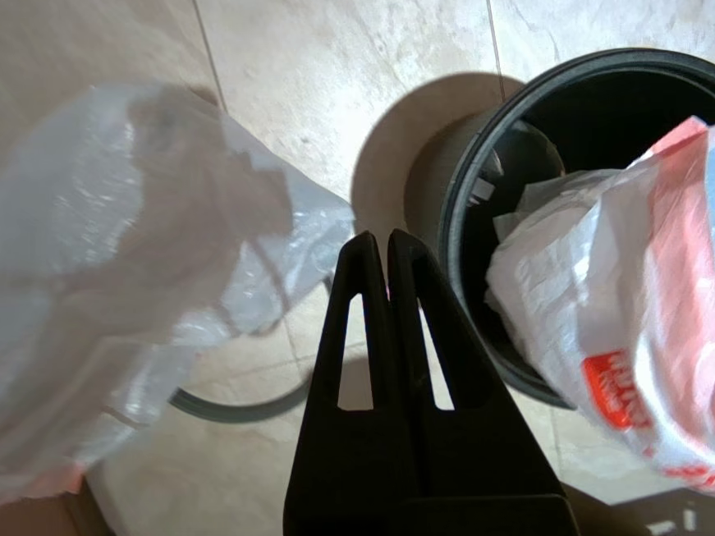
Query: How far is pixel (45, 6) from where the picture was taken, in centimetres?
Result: roughly 53.7 centimetres
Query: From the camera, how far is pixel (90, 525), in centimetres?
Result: roughly 64.3 centimetres
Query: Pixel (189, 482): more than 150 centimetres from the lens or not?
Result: no
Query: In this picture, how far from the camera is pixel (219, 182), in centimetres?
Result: roughly 53.2 centimetres
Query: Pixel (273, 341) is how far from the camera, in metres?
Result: roughly 0.659 metres
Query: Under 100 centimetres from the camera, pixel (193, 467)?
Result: yes
